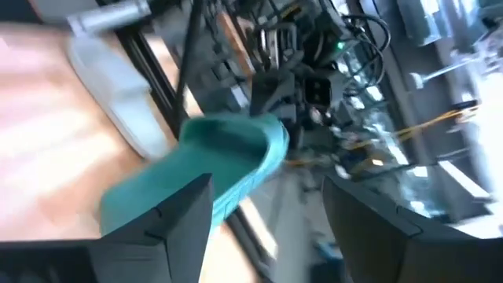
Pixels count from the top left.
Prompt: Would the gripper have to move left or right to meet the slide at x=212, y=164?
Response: left

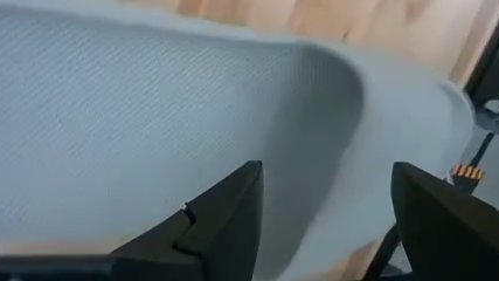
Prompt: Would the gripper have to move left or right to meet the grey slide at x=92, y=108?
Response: left

